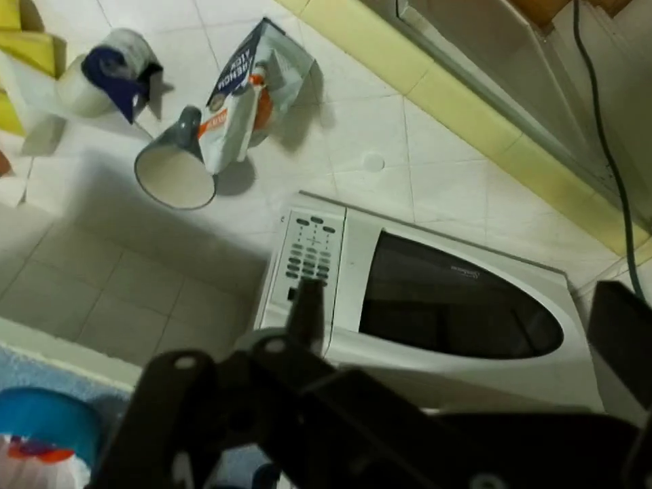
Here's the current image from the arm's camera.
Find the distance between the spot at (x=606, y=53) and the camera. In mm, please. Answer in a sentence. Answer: The z-distance from the camera to the spot at (x=606, y=53) is 1135 mm.
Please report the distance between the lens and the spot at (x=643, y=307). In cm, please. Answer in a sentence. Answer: The spot at (x=643, y=307) has a depth from the camera of 13.1 cm.
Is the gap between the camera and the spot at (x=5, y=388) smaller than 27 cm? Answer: no
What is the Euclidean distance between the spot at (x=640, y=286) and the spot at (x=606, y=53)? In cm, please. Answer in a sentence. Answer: The segment joining the spot at (x=640, y=286) and the spot at (x=606, y=53) has a length of 69.1 cm.
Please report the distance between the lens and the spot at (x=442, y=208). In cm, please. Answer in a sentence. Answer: Looking through the camera, the spot at (x=442, y=208) is about 72.7 cm away.
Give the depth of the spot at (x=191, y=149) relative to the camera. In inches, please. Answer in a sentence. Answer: Looking through the camera, the spot at (x=191, y=149) is about 22.1 in away.
